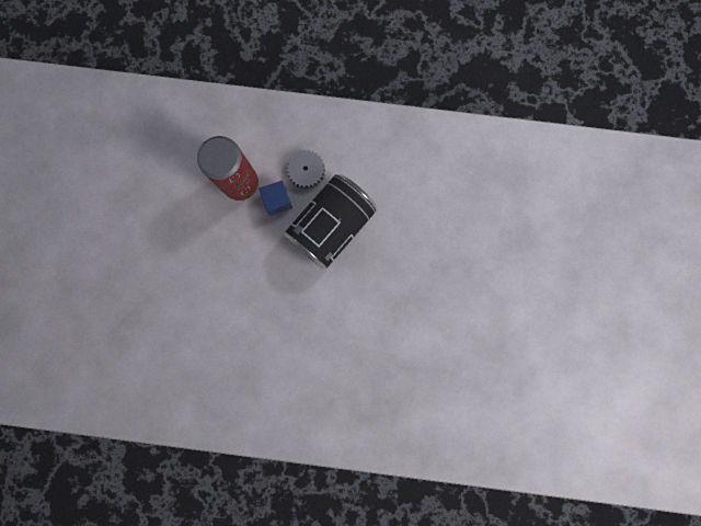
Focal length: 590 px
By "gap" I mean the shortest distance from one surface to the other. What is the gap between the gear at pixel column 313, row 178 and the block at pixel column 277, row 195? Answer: 10 mm.
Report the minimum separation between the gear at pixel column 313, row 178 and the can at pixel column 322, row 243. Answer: 19 mm.
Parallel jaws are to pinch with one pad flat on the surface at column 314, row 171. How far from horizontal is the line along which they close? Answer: 89 degrees.
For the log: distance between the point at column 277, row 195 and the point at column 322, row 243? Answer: 101 mm.
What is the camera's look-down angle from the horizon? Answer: 85 degrees.
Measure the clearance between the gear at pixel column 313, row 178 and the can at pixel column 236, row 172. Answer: 42 mm.
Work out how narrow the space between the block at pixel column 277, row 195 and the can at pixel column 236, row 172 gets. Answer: 8 mm.
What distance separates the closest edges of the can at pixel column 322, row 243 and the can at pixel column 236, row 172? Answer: 75 mm.
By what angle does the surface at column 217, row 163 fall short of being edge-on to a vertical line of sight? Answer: 90 degrees.
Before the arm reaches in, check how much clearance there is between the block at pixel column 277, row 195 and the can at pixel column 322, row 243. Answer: 21 mm.
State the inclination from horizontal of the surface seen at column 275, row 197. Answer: 0 degrees.
